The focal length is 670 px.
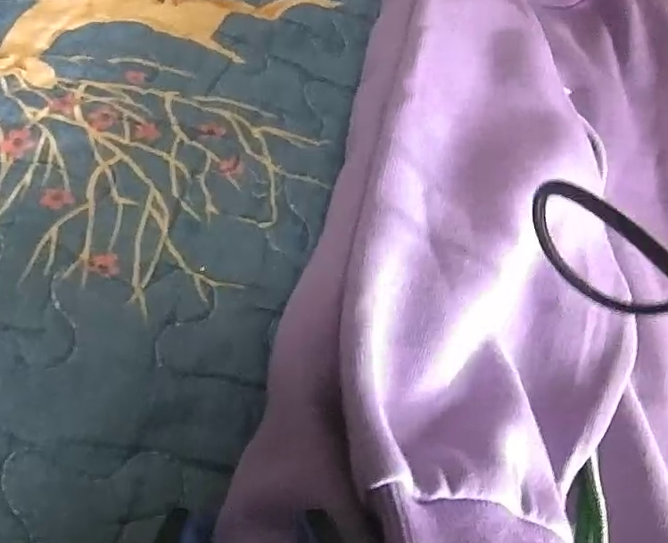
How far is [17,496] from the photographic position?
163 mm

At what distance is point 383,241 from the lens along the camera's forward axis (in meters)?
0.21

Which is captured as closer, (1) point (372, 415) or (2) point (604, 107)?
(1) point (372, 415)

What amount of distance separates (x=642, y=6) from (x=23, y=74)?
0.40 metres

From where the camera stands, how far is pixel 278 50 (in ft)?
0.99

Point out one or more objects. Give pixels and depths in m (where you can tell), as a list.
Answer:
- blue quilt [3, 359]: 0.179 m
- lilac sweatshirt [492, 208]: 0.244 m
- looped black cable [626, 281]

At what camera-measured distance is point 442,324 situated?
200 millimetres

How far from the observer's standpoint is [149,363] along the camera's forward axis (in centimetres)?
20.0

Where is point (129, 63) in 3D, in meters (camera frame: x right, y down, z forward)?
(-0.082, -0.088, 0.256)

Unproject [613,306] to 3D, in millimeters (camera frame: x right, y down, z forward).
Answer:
(123, 12, 273)

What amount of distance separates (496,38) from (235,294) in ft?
0.64

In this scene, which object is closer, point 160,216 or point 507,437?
point 507,437

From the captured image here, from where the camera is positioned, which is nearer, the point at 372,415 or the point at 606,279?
the point at 372,415

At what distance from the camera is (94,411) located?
0.605 ft

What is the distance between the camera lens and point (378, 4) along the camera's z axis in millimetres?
368

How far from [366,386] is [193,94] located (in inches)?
5.84

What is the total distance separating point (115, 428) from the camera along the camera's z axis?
185mm

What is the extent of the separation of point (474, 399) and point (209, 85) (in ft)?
0.55
